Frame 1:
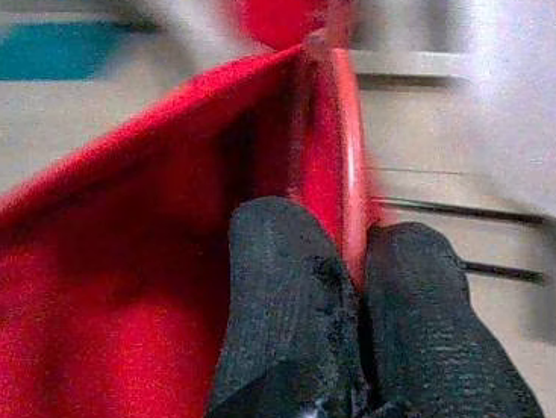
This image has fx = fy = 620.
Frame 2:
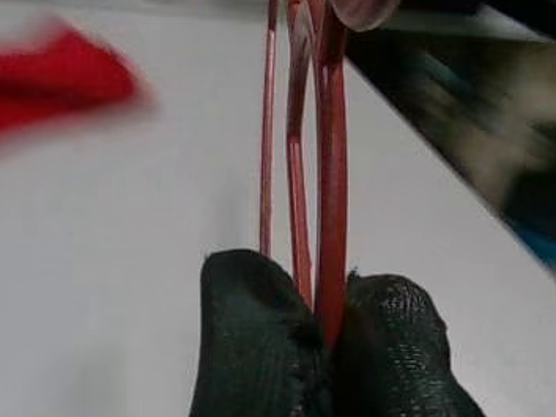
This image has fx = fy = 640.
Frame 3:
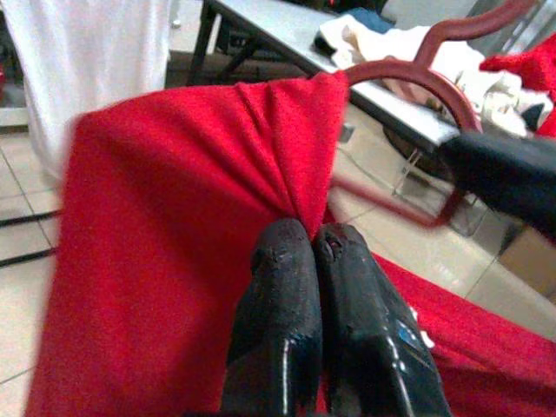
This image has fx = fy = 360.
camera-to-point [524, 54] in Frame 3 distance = 25 inches
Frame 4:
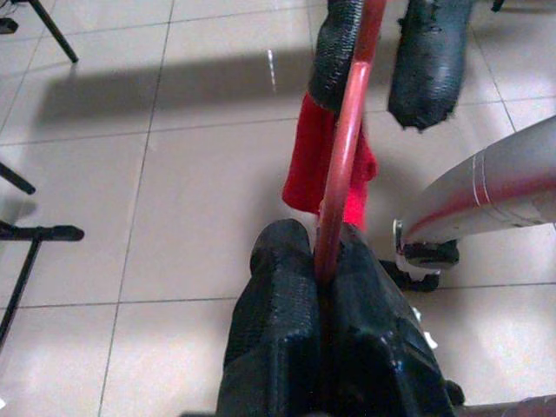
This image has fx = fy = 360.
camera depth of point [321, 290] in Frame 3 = 3 inches
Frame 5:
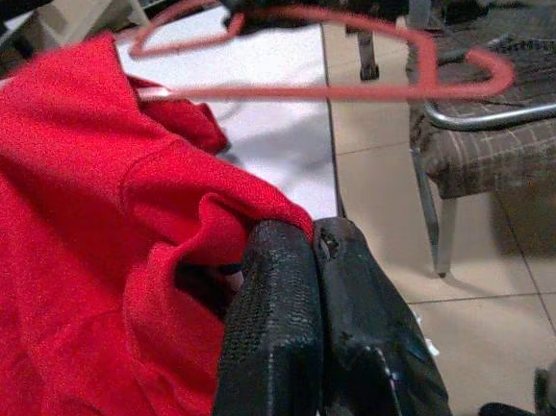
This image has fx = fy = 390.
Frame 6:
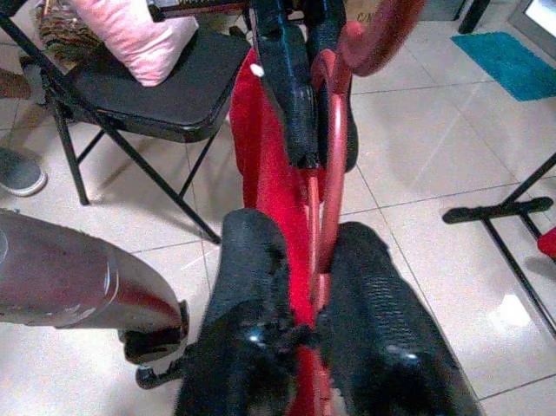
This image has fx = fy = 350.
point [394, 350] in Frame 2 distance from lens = 3 inches
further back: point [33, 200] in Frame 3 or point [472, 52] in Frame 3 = point [33, 200] in Frame 3
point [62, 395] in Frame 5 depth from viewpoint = 6 inches
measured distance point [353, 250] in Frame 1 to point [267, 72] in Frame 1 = 3 inches
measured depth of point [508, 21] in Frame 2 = 38 inches
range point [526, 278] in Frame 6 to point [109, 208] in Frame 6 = 48 inches
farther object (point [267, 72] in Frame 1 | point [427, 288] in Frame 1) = point [267, 72] in Frame 1
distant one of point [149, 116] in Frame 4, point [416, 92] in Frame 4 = point [149, 116] in Frame 4
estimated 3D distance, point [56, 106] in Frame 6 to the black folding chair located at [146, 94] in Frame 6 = 8 inches
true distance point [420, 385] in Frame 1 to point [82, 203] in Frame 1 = 4 inches
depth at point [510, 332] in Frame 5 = 33 inches
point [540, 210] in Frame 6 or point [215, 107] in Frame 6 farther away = point [540, 210] in Frame 6
